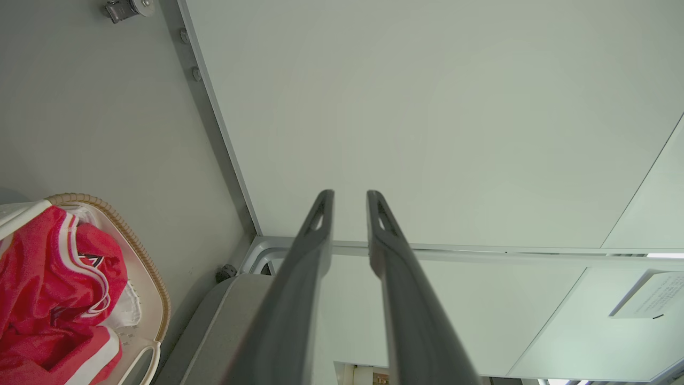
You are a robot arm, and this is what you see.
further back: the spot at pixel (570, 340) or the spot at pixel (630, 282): The spot at pixel (570, 340).
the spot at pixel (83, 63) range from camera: 443 millimeters.
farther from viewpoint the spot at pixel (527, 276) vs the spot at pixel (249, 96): The spot at pixel (527, 276).
